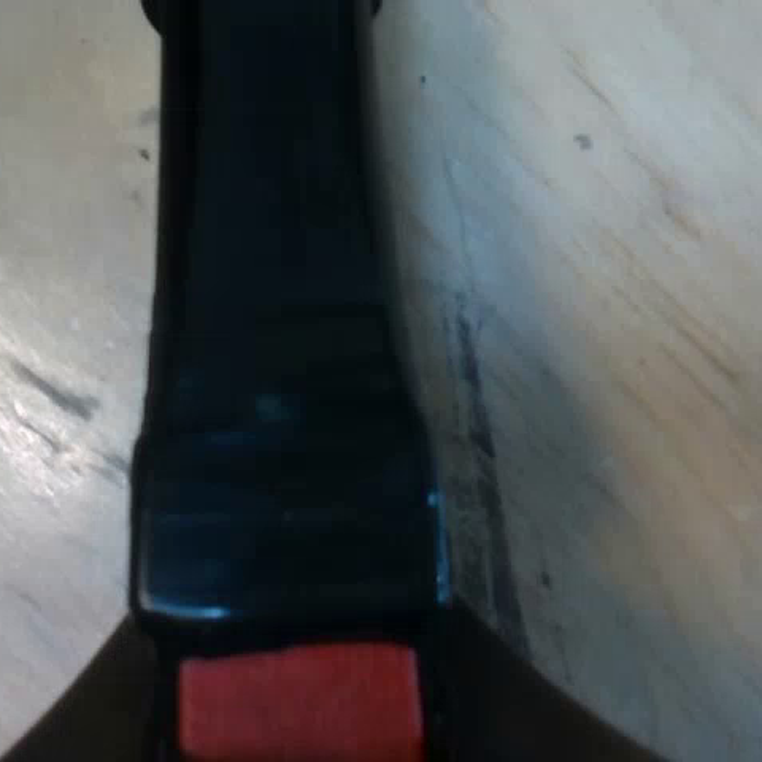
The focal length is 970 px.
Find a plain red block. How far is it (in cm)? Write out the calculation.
Location: (342, 702)
Opposite edges: (180, 702), (419, 702)
Size in the image = 419 − 180 = 239 px
Physical size ≈ 1.9 cm
Distance = focal length × physical size ÷ size in the image = 970 × 1.9 ÷ 239 = 7.7 cm
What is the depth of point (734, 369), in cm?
12.3
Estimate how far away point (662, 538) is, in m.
0.123
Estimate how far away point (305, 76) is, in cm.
9.4
